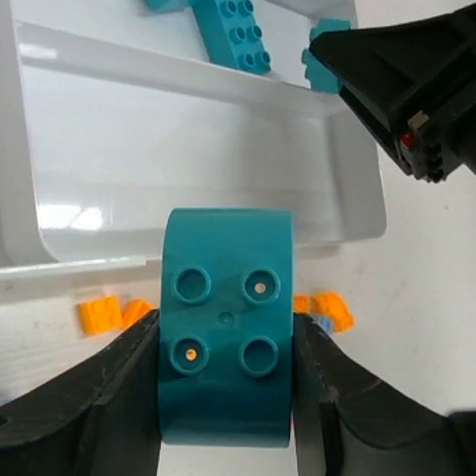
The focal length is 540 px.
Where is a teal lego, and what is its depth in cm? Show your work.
Pixel: (226, 270)
Endpoints: (224, 443), (227, 210)
Span in the image = sqrt((227 - 224)^2 + (443 - 210)^2) = 233 px
True span: about 5.6 cm
Distance = focal length * true span / span in the image = 540 * 5.6 / 233 = 13.0 cm
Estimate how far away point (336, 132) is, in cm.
41.4
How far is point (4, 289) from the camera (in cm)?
23.5
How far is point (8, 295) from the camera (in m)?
0.24
